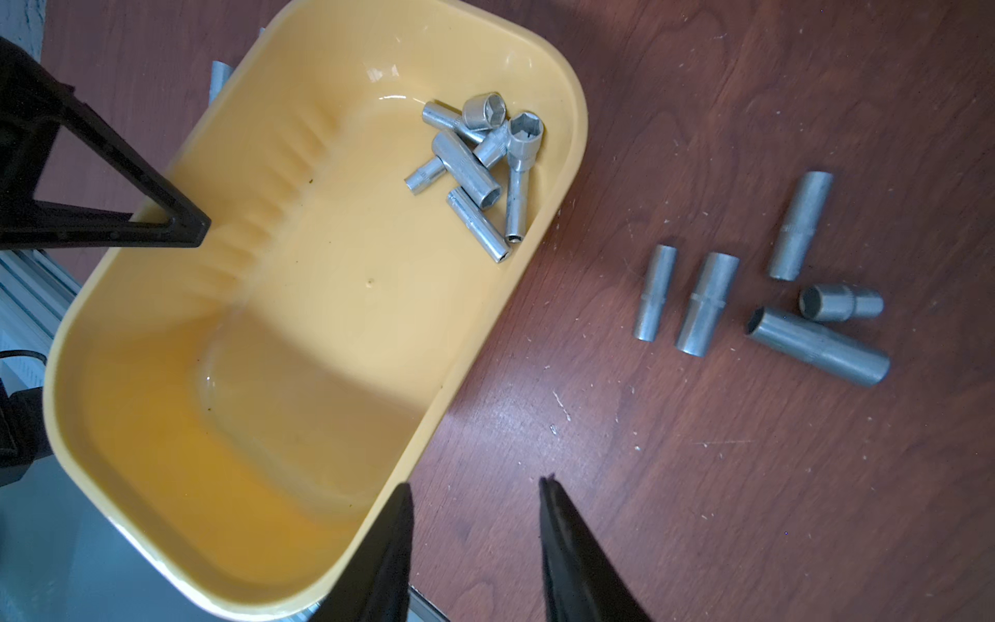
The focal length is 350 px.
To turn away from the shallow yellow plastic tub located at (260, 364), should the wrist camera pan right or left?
right
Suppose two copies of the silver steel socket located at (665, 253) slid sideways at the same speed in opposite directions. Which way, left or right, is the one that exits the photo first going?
right
